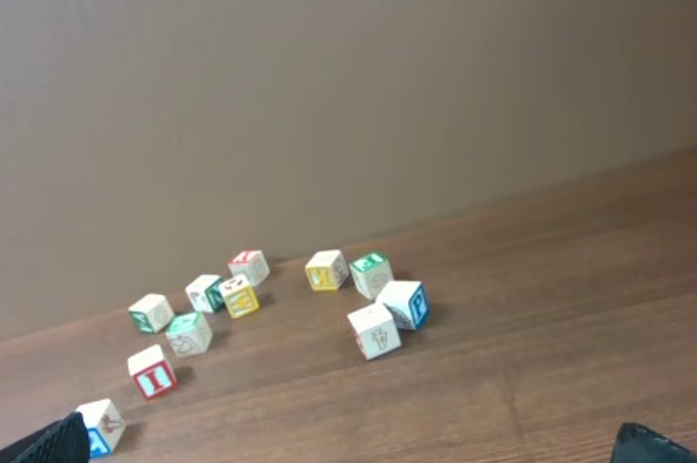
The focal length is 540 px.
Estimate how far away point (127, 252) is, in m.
0.642
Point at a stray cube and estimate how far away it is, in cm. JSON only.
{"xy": [100, 417], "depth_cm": 41.4}
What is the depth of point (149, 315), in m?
0.567
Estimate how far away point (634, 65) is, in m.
0.567
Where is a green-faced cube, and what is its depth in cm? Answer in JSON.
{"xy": [372, 268], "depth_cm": 50.0}
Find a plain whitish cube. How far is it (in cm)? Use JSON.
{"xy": [372, 320], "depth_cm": 42.2}
